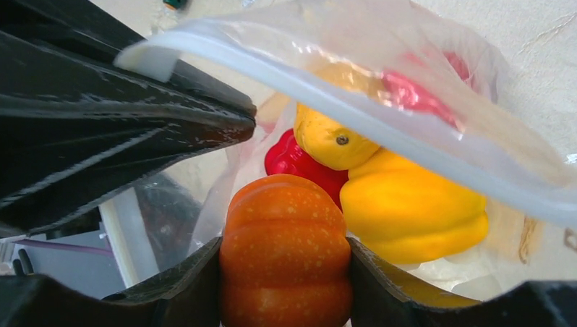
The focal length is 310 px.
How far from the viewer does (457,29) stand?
26.0cm

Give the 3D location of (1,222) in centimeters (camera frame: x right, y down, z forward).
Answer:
(-8.2, 1.7, 8.8)

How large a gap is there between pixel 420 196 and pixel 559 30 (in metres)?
0.179

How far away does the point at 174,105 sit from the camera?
0.282 feet

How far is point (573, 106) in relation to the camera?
0.737ft

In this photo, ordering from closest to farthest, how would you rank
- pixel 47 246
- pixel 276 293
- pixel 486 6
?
pixel 276 293 → pixel 486 6 → pixel 47 246

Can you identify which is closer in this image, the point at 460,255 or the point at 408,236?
the point at 408,236

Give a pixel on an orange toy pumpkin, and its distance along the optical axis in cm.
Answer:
(285, 257), 10.5 cm

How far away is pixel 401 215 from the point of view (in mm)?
177

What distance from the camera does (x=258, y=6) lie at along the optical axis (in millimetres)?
357

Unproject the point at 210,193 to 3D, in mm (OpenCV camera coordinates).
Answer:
(-98, 38, 397)

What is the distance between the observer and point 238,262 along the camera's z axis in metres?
0.106

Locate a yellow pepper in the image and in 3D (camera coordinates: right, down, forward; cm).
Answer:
(409,213), at (6.8, 2.8, 17.6)

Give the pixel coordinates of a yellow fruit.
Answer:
(326, 137)

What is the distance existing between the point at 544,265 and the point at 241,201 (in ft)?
0.816

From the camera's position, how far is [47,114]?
6.6 cm

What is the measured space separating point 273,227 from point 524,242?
0.764 ft

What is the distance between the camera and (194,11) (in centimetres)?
40.7

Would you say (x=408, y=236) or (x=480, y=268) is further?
(x=480, y=268)

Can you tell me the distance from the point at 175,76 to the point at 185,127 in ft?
0.051
